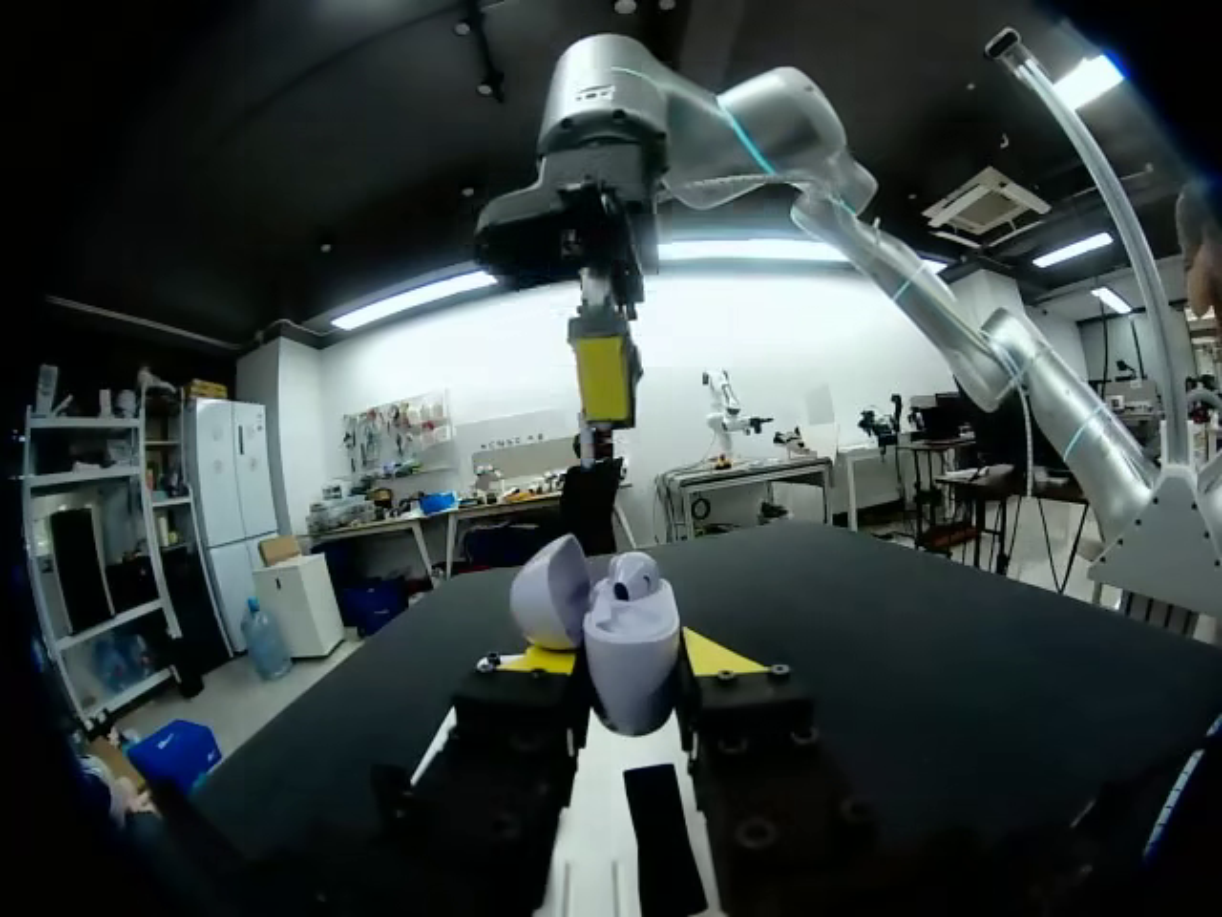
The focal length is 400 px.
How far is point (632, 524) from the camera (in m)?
3.094
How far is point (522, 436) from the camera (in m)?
3.092
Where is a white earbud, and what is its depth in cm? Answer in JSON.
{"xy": [634, 574], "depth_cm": 11.8}
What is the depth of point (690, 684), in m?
0.092
